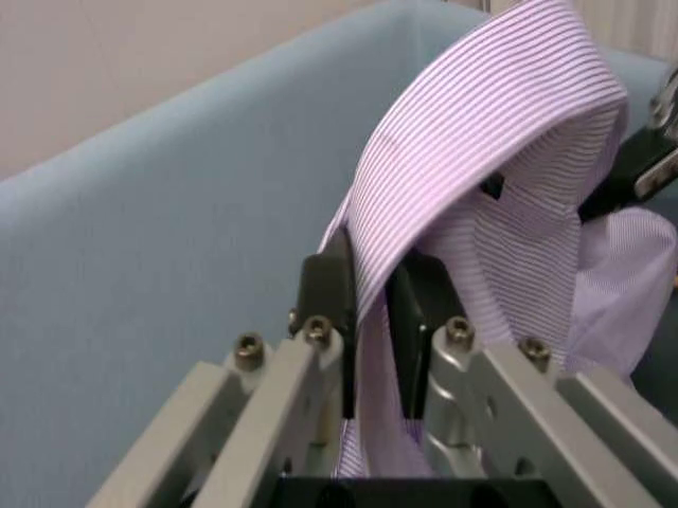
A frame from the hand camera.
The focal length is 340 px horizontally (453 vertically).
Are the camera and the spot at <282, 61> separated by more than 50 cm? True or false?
true
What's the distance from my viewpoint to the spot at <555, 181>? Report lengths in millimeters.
143 mm
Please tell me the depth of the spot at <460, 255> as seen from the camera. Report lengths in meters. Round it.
0.14 m
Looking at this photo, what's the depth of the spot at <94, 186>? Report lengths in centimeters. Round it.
46 cm
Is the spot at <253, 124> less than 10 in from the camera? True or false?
false
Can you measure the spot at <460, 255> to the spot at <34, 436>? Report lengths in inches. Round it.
22 in
